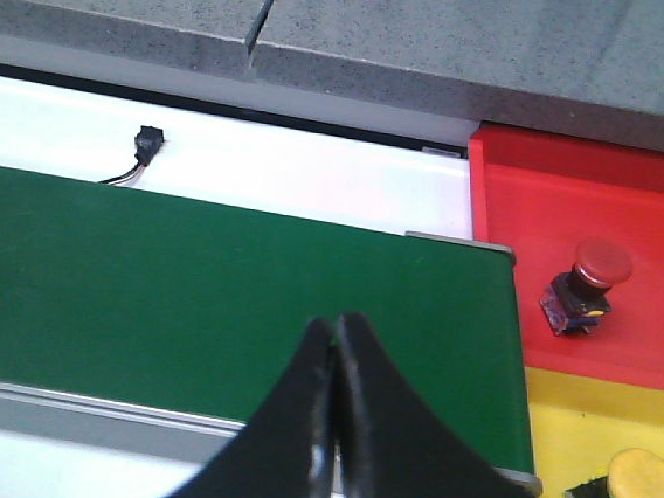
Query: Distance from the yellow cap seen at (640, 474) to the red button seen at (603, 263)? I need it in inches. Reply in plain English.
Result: The distance separating the red button seen at (603, 263) and the yellow cap seen at (640, 474) is roughly 5.5 in.
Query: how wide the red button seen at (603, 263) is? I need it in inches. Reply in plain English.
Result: The width across the red button seen at (603, 263) works out to 1.4 in.
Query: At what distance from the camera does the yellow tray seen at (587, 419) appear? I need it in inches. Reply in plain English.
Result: In this image, the depth of the yellow tray seen at (587, 419) is roughly 15.6 in.
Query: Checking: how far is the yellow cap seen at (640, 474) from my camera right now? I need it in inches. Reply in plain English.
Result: The camera is separated from the yellow cap seen at (640, 474) by 11.8 in.
